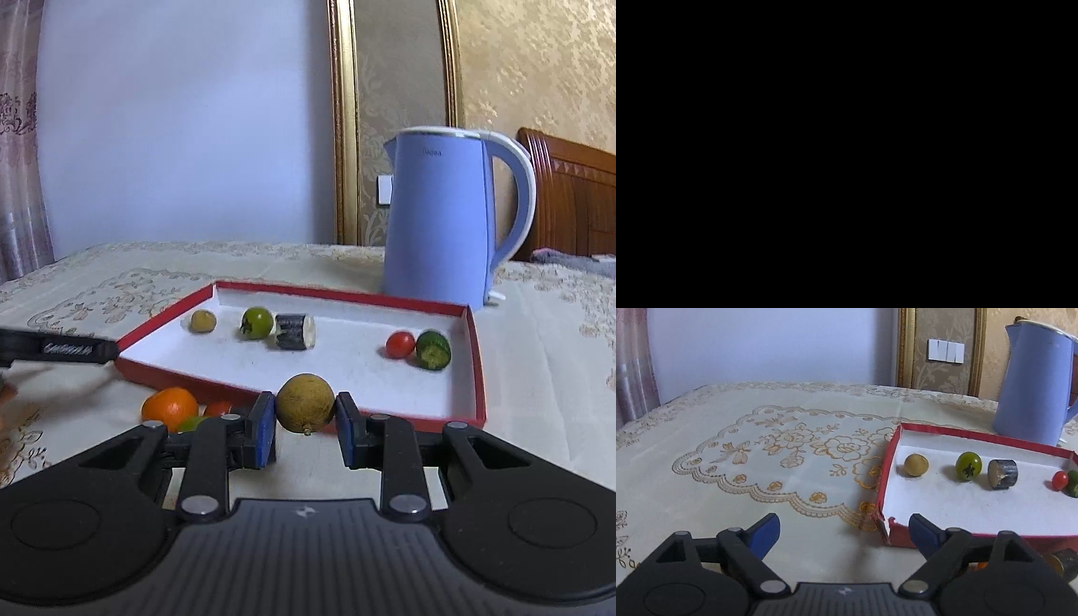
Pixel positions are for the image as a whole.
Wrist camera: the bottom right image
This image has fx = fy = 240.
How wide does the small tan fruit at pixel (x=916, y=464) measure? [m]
0.029 m
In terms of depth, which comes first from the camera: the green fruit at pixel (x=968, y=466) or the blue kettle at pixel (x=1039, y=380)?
The green fruit
